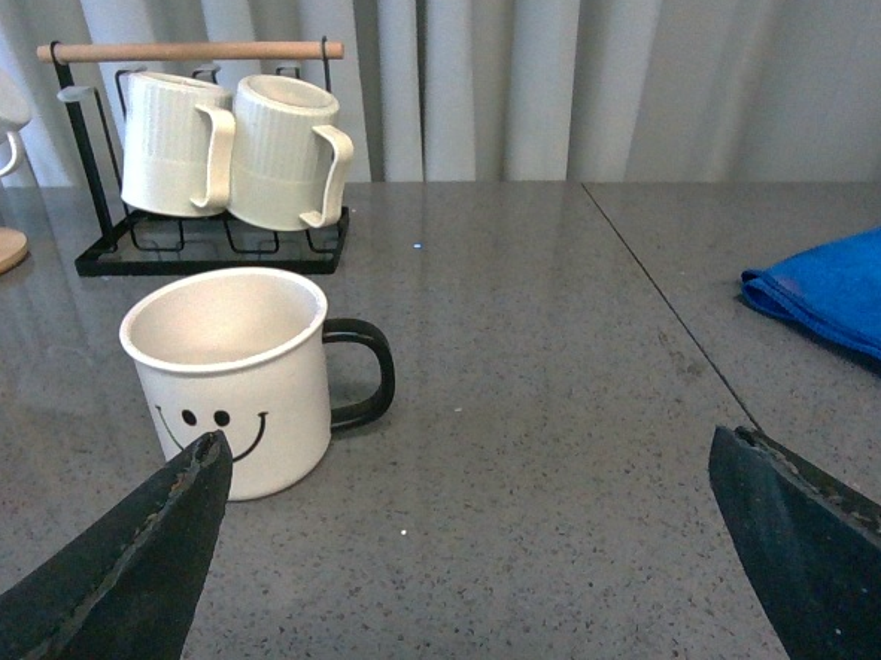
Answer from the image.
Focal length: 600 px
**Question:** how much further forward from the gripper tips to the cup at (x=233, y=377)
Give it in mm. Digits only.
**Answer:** 125

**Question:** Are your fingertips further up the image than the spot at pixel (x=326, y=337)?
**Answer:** no

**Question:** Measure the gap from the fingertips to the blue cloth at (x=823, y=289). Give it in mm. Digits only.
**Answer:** 440

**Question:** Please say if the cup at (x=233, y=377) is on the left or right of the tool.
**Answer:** left

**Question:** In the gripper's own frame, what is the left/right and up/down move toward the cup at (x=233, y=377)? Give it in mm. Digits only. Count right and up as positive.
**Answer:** (-80, -80)

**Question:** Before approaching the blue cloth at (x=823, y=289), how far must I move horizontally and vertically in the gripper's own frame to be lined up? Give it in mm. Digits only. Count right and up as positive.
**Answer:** (294, -131)

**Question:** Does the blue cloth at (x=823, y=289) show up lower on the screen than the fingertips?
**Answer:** no

